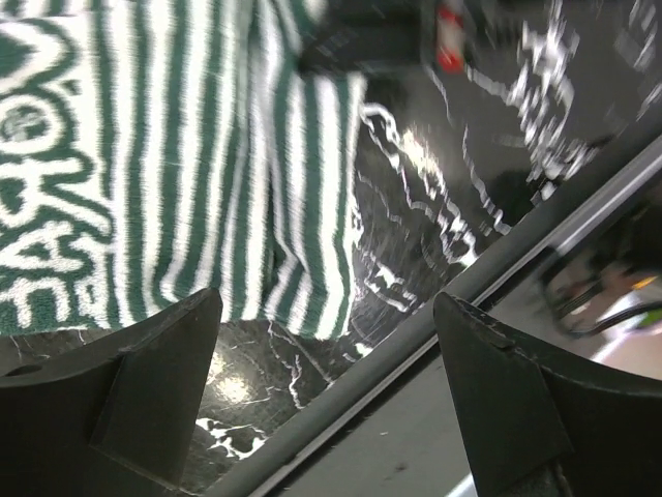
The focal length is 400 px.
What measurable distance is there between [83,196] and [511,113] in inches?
11.09

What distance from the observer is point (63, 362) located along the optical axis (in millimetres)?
80

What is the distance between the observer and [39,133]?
19.0 centimetres

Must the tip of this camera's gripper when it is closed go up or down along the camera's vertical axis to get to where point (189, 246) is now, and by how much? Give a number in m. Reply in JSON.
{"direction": "up", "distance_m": 0.022}

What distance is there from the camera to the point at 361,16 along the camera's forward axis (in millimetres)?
178

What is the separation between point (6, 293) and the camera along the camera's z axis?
200 millimetres

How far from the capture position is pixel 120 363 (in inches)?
3.22

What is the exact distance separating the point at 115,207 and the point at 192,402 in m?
0.131

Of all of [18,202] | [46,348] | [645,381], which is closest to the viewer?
[645,381]

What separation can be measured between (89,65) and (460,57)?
0.170 metres

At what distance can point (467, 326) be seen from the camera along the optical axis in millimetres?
116

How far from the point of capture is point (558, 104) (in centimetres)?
30.2

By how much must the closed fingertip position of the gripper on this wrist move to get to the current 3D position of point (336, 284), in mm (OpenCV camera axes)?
(4, -2, 70)

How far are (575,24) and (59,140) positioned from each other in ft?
1.132

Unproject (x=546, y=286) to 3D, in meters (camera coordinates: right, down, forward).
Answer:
(0.175, 0.028, 0.328)

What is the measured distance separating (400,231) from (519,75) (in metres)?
0.142

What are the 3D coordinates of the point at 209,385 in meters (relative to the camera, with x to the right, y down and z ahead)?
(-0.081, 0.088, 0.265)

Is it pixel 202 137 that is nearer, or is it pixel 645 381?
pixel 645 381

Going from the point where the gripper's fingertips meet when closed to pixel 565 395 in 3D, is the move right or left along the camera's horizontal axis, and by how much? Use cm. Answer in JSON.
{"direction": "right", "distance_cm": 4.1}

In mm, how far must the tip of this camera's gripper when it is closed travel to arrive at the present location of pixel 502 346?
70

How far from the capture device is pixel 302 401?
289mm

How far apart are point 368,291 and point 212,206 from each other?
0.124 m

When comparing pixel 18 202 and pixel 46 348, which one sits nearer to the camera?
pixel 18 202

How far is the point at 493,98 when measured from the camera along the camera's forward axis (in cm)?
28.5

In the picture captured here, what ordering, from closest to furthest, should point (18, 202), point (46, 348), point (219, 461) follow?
point (18, 202) < point (46, 348) < point (219, 461)

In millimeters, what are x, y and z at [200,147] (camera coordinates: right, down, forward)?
(-71, -56, 214)

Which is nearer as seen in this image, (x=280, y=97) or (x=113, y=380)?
(x=113, y=380)
